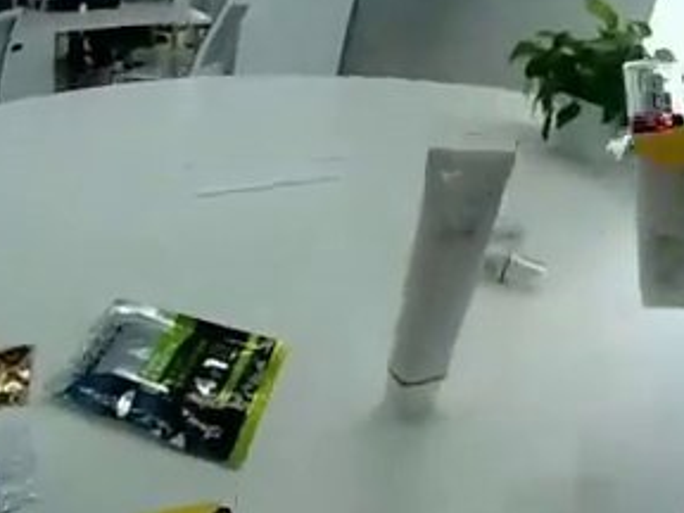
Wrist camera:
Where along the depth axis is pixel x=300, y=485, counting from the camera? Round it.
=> 28 cm
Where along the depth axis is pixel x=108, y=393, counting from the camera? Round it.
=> 32 cm
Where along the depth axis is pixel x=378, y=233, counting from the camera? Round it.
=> 56 cm
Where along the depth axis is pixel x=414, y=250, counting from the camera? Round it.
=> 28 cm
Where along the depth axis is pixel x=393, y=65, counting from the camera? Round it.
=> 351 cm
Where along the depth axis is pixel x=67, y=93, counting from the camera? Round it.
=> 93 cm
